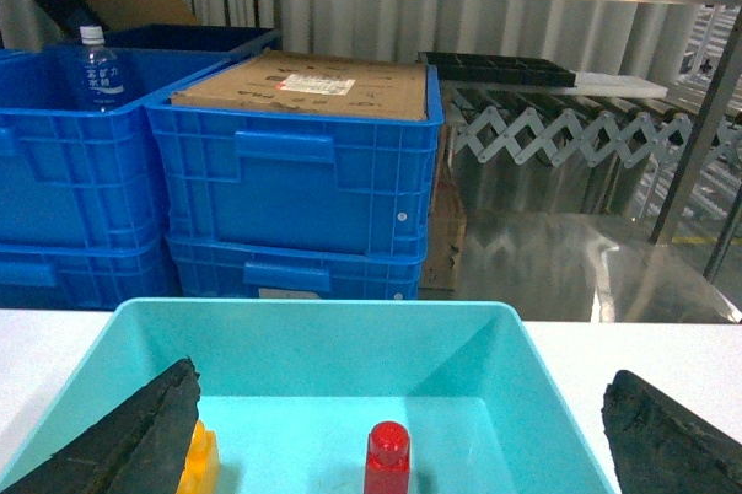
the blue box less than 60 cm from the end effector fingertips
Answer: yes
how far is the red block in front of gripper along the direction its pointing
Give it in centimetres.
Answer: 14.9 cm
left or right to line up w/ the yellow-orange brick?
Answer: left
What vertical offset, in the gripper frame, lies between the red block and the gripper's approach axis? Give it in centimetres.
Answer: 21.5 cm down
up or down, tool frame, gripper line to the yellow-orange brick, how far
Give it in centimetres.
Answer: 20.7 cm down
